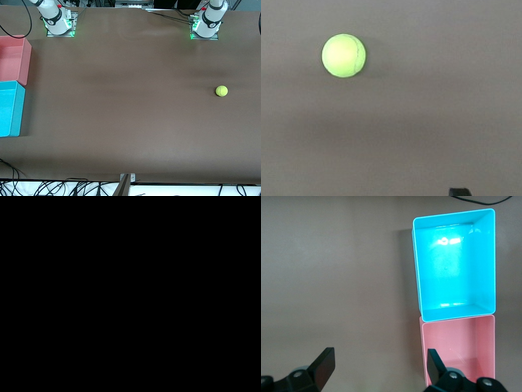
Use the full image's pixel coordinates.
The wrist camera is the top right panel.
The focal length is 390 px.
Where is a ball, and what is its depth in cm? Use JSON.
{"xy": [344, 54], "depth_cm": 57.0}
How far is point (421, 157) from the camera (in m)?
0.658
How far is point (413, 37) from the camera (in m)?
0.624
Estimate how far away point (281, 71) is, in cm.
63.8
